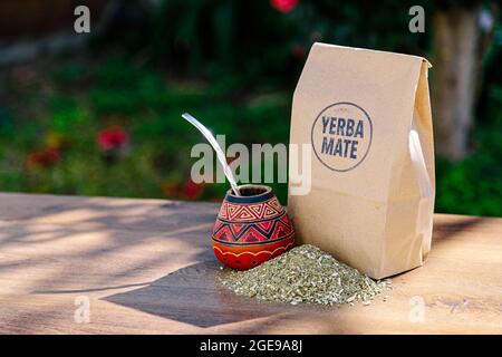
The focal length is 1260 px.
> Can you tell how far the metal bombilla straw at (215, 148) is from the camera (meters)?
roughly 1.32 m
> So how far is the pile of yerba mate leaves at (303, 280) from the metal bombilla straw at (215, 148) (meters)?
roughly 0.17 m
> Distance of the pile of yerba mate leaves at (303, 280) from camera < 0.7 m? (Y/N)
N
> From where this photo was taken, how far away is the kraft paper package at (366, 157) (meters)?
roughly 1.28 m
